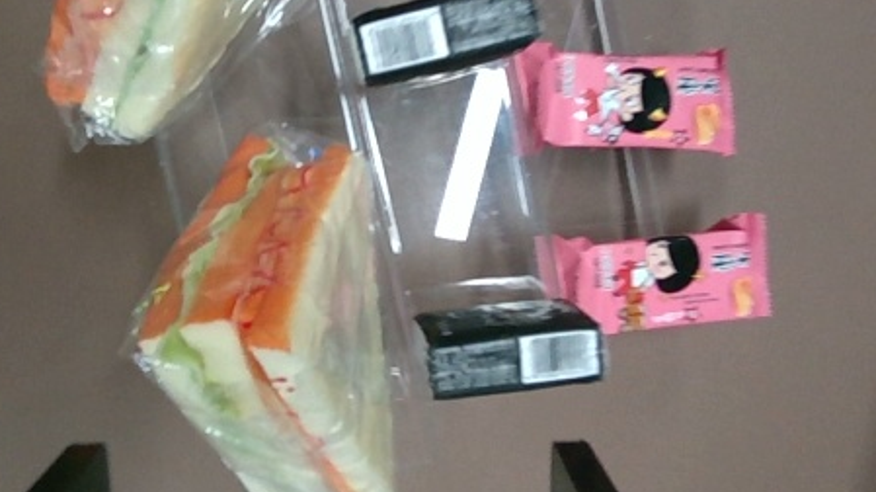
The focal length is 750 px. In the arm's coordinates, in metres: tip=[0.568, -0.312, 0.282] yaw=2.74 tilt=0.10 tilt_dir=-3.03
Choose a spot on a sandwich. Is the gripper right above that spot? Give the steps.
Sandwich: at (281, 348)
Spot straight below the gripper: (334, 374)
Error right in the picture ~ -0.012 m
Error up in the picture ~ 0.015 m
Picture right, in the arm's axes = (cos(yaw), sin(yaw)) = (cos(2.74), sin(2.74)) = (-0.920, 0.391)
Picture up, in the arm's axes = (-sin(yaw), cos(yaw)) = (-0.391, -0.920)
Move = error right * picture right + error up * picture up = -0.012 * (-0.920, 0.391) + 0.015 * (-0.391, -0.920) = (0.005, -0.018) m
New position = tip + move = (0.568, -0.312) + (0.005, -0.018) = (0.573, -0.330) m
Length of the move = sqrt(0.005**2 + (-0.018)**2) = 0.019 m
Lined up (within 0.02 m)? 0.019 < 0.02, so yes
